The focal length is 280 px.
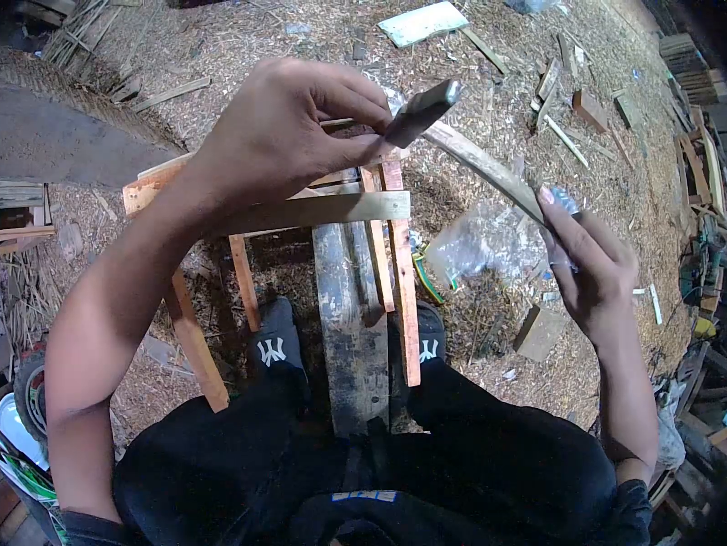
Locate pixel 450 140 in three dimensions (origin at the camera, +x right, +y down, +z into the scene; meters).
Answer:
(0.052, -0.077, 0.145)

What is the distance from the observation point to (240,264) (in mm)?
401

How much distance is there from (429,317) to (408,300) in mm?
300

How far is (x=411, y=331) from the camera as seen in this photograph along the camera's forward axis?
254 mm

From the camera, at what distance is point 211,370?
24.3cm

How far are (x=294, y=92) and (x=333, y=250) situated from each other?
0.337m

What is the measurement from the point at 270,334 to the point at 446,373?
0.325 m

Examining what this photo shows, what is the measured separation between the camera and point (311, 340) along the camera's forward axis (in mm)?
542

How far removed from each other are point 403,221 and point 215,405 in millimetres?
259

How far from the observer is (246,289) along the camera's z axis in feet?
1.336

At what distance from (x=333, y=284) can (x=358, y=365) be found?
157mm

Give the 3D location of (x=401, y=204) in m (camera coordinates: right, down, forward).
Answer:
(0.029, -0.053, 0.209)

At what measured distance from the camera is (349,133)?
18.4cm

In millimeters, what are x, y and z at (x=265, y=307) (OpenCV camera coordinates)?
(-192, 67, 520)

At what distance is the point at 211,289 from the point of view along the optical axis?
19.77 inches

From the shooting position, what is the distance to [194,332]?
8.93 inches

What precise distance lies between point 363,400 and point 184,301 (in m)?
0.394

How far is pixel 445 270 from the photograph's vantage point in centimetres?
52.4
